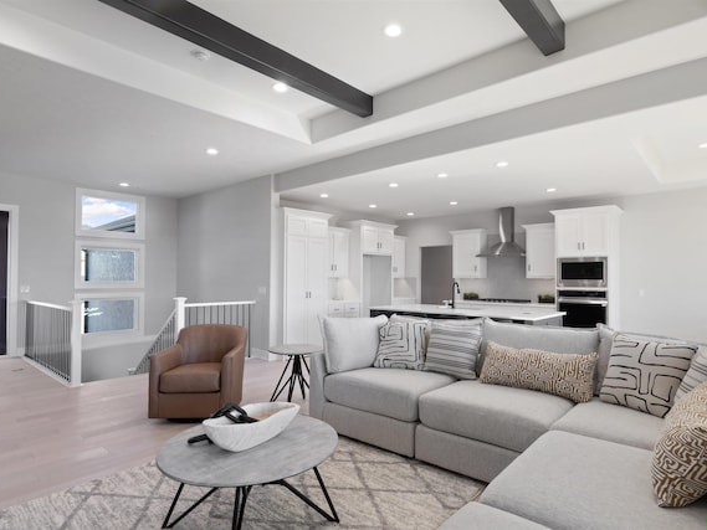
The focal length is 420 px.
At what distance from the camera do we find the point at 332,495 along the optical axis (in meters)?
2.36

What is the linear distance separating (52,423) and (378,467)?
9.04 feet

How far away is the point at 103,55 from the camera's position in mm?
3159

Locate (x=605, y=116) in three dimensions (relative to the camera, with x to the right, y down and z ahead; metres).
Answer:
(2.02, -1.19, 3.31)

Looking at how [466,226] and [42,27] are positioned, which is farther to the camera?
[466,226]

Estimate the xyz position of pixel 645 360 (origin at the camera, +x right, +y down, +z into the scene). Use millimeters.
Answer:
(1685, 552, 2372)

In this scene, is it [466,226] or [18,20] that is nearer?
[18,20]

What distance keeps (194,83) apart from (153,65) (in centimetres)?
34

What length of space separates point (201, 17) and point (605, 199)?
631cm

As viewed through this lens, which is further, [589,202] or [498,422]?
[589,202]

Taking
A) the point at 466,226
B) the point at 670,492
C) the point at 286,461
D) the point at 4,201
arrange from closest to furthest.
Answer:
1. the point at 670,492
2. the point at 286,461
3. the point at 4,201
4. the point at 466,226

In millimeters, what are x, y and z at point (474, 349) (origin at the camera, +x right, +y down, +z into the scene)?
(902, 632, 3120)

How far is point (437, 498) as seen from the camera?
2.32 m

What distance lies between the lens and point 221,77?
3.63m

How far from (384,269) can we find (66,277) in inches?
223

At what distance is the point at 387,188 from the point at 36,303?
16.7 ft

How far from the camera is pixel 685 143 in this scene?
4.77 metres

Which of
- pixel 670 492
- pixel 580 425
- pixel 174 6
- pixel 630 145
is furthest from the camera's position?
pixel 630 145

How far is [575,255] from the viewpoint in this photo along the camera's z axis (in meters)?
6.38

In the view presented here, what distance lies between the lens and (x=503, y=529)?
51.3 inches

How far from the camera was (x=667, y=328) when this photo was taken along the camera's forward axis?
612 centimetres

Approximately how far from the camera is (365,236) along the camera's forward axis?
26.1 feet

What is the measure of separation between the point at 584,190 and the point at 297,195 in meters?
4.30
